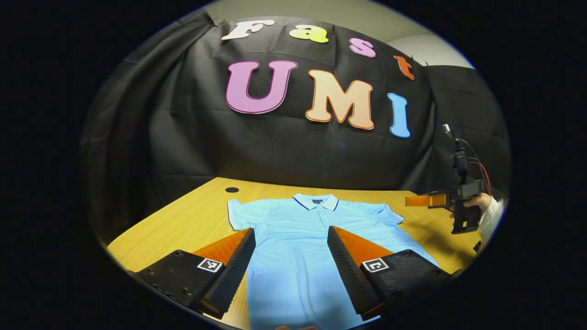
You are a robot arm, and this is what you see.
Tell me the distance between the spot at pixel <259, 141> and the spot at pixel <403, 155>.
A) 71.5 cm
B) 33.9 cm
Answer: A) 71.5 cm
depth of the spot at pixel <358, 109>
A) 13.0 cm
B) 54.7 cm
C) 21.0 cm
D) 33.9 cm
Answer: B) 54.7 cm
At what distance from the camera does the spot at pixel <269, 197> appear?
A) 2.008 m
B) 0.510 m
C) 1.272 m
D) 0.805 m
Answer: B) 0.510 m
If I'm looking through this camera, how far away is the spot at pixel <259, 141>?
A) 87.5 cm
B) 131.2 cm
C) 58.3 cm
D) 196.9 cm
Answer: C) 58.3 cm
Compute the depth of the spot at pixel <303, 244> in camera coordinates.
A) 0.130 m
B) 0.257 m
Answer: B) 0.257 m
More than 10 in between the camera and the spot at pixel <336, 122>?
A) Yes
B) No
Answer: A) Yes
